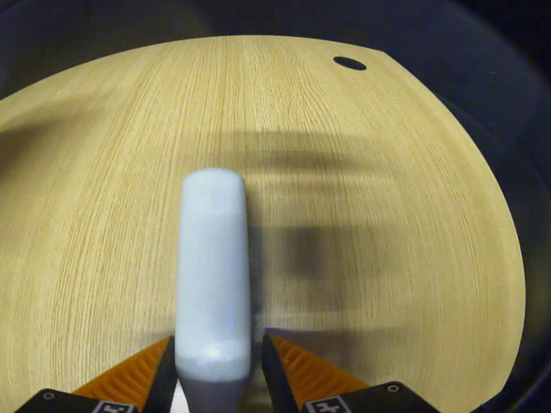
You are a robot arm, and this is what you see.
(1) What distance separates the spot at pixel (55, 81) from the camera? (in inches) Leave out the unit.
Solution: 11.2
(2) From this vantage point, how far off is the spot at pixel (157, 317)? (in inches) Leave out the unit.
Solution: 5.1
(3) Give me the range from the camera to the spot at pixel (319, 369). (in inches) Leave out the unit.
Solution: 3.8
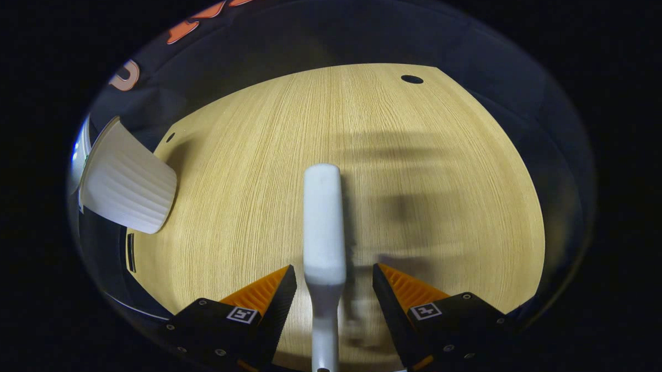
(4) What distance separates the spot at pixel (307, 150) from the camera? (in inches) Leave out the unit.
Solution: 9.3
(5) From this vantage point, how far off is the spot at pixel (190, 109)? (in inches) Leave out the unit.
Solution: 17.1
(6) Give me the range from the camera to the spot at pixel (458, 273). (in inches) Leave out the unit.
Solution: 5.1
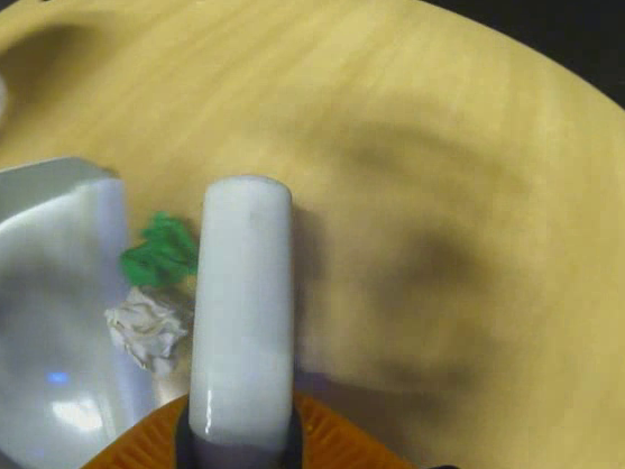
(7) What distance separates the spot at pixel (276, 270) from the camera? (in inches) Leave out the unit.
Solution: 5.1
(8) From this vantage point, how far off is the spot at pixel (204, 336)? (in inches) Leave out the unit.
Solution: 4.6
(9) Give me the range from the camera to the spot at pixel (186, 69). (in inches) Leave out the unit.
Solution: 9.1
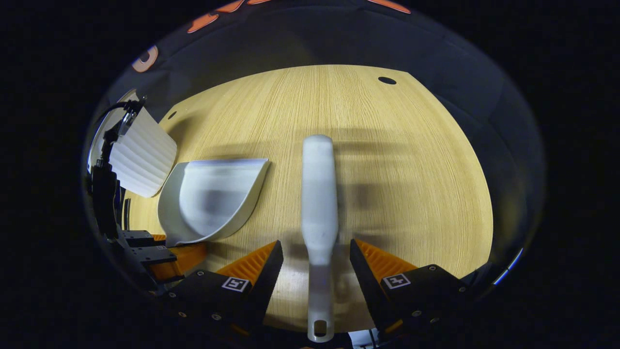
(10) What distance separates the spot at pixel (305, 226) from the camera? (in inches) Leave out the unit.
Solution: 5.4
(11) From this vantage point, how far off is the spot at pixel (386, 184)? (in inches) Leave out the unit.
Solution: 7.2
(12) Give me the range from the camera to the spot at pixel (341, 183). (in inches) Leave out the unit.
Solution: 7.6
